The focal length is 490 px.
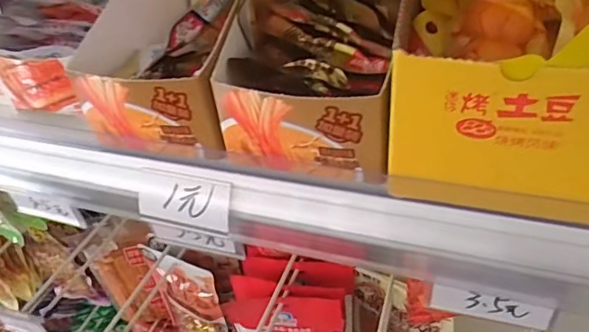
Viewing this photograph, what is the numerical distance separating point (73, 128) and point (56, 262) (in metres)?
0.71

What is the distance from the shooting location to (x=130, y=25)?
367 millimetres

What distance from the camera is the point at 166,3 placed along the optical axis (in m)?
0.41

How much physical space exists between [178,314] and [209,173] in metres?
0.65

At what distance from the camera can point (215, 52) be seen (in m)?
0.29

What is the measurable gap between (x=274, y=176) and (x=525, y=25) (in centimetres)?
16.5

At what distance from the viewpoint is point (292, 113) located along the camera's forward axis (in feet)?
0.88

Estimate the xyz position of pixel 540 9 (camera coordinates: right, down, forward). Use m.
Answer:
(0.130, -0.083, 0.257)

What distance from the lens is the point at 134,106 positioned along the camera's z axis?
30.8cm

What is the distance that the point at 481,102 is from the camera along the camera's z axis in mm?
222

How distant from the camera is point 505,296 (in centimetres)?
30.1

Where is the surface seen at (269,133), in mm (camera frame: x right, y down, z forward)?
(-15, -19, 289)

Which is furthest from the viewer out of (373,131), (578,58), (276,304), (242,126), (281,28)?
(276,304)

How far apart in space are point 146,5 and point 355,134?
0.22 meters

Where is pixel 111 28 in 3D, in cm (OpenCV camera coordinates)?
(-13.2, -9.9, 35.0)

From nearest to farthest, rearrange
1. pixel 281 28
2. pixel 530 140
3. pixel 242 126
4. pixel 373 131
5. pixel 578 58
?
pixel 578 58, pixel 530 140, pixel 373 131, pixel 242 126, pixel 281 28

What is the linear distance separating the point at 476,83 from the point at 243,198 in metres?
0.17

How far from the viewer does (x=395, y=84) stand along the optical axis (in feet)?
0.77

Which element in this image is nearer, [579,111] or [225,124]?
[579,111]

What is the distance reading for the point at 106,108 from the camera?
32.1cm

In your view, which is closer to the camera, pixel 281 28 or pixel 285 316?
pixel 281 28

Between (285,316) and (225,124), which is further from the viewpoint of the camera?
(285,316)

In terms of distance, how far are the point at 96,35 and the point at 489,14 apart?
0.832ft
